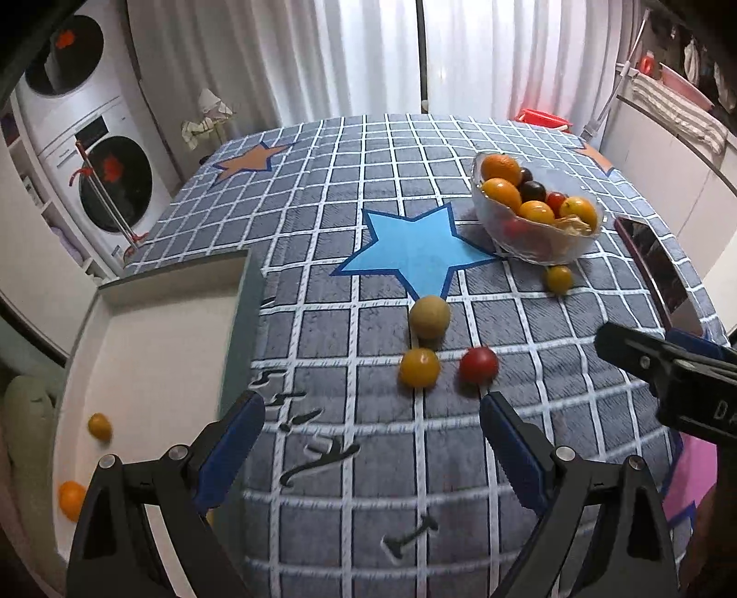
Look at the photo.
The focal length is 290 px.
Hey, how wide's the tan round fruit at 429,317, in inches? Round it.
around 1 inch
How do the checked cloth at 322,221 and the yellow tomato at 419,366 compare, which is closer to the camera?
the yellow tomato
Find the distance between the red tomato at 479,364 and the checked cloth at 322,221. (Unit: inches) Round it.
around 7 inches
